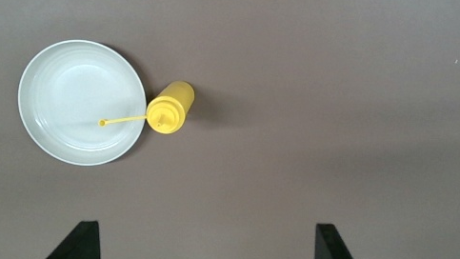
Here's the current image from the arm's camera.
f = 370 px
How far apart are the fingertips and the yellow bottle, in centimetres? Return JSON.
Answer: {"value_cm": 28.7}
